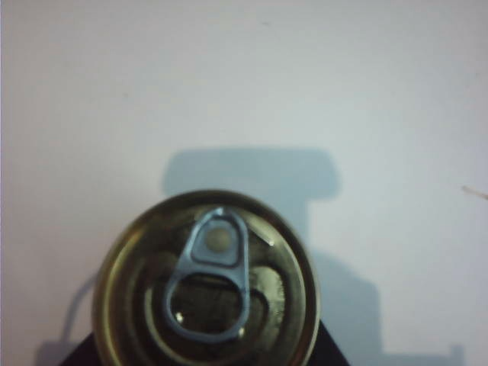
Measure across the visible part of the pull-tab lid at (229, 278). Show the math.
Physical span ≈ 5.2 cm
Edges: (99, 278), (313, 278)
Span in the image = 313 - 99 = 214 px
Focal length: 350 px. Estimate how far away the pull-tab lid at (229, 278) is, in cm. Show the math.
Depth = focal length * physical span / span in the image = 350 * 5.2 / 214 = 8.5 cm
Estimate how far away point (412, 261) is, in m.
0.15
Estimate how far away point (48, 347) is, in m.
0.16
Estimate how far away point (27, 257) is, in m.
0.17
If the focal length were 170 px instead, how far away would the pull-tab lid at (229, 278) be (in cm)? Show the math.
Depth = focal length * physical span / span in the image = 170 * 5.2 / 214 = 4.1 cm
